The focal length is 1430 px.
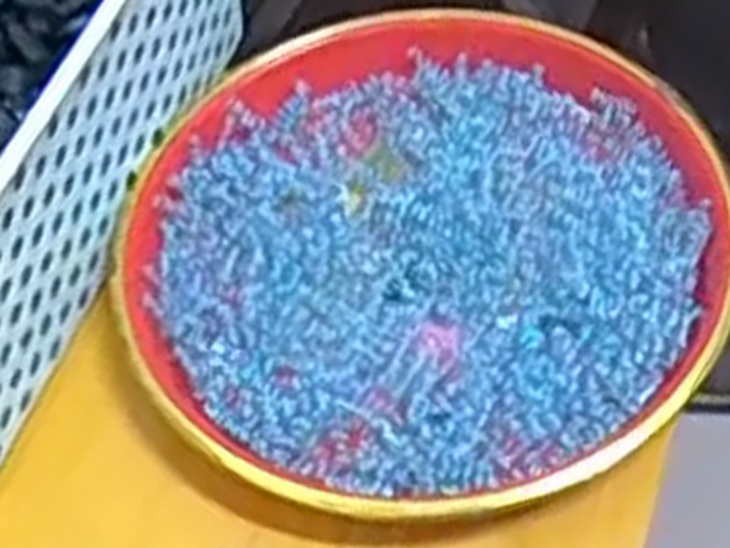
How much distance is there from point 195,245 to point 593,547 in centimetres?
18.5

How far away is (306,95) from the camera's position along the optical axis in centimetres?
57.0

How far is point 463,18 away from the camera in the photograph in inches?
22.85

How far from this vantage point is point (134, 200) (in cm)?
53.9

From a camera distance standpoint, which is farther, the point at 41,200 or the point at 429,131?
the point at 429,131

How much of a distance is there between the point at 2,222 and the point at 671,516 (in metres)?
0.745

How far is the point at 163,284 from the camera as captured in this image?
524mm

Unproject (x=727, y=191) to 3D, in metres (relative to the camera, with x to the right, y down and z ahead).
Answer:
(0.131, -0.030, 0.508)

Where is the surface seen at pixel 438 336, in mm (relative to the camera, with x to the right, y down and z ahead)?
(26, 22, 507)

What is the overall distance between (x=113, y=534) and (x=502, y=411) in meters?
0.137

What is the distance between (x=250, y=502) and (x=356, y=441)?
0.041m

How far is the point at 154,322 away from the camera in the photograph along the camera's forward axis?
1.681ft

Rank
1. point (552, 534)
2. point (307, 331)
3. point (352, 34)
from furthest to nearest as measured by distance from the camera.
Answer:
1. point (352, 34)
2. point (307, 331)
3. point (552, 534)

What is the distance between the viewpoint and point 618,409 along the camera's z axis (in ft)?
1.565

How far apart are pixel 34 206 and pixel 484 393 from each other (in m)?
0.161

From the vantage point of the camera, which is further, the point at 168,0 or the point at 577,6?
the point at 577,6

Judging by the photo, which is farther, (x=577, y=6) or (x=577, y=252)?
(x=577, y=6)

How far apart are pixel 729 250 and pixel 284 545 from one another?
0.612 ft

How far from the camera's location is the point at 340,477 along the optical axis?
47.6 centimetres

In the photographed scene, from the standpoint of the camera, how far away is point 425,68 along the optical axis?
22.79 inches

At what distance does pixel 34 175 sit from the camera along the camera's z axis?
470 mm

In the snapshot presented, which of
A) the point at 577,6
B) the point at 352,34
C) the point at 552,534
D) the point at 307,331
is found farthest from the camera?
the point at 577,6

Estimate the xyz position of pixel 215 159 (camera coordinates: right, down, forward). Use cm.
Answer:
(-5.7, -4.4, 55.6)
